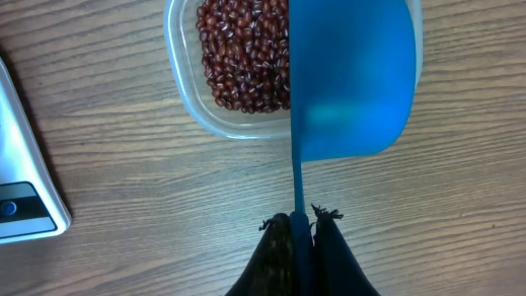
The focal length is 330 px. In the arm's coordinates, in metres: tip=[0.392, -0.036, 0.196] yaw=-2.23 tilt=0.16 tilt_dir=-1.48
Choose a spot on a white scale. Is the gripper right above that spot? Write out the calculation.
White scale: at (29, 215)
Spot straight below the gripper: (288, 94)
Gap right in the picture ≈ -0.224 m
Gap up in the picture ≈ -0.112 m
Picture right, in the arm's axes = (cos(yaw), sin(yaw)) = (cos(-2.23), sin(-2.23)) = (-0.612, -0.790)
Picture up, in the arm's axes = (-sin(yaw), cos(yaw)) = (0.790, -0.612)
Move = gap right × picture right + gap up × picture up = -0.224 × (-0.612, -0.790) + (-0.112) × (0.790, -0.612) = (0.049, 0.246) m
New position = tip + move = (0.392, -0.036) + (0.049, 0.246) = (0.441, 0.210) m
Distance to move = √(0.049² + 0.246²) = 0.251 m
Lined up (within 0.02 m)? 0.251 ≥ 0.02, so no
